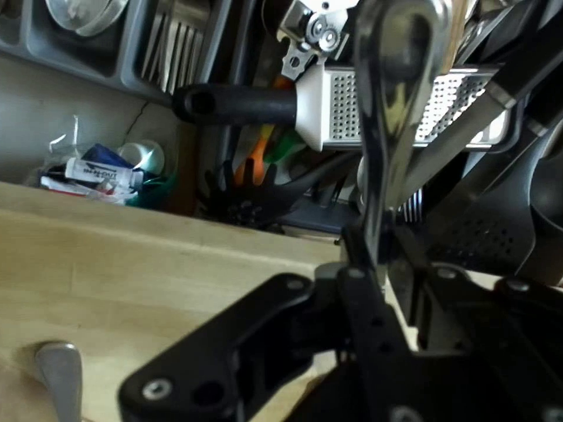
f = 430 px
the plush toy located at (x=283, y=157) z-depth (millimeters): No plush toy visible
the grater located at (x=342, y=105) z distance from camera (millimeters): 325
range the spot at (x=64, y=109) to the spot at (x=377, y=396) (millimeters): 348
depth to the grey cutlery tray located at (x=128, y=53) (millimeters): 308
